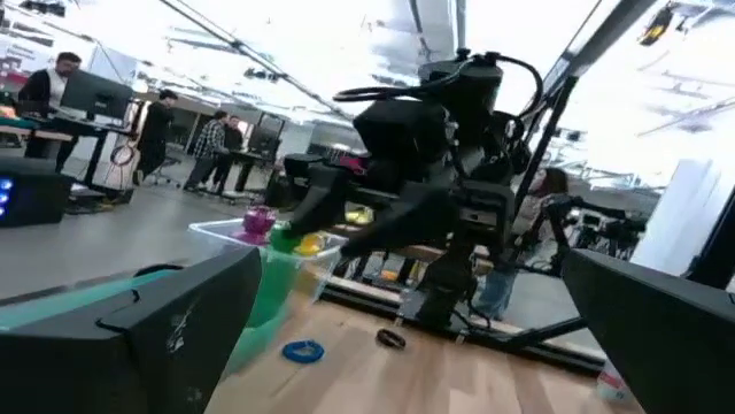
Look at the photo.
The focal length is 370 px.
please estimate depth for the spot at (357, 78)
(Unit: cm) Roughly 569 cm
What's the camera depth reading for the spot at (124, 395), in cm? Roughly 6 cm
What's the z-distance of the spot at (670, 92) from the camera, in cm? Roughly 432 cm
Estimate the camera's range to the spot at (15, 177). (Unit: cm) Roughly 283 cm
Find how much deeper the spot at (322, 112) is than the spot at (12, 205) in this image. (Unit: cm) Roughly 238 cm
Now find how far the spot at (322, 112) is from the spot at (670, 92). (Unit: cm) Roughly 431 cm
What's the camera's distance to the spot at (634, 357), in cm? Roughly 8 cm
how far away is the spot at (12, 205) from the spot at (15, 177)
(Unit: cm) Roughly 23 cm
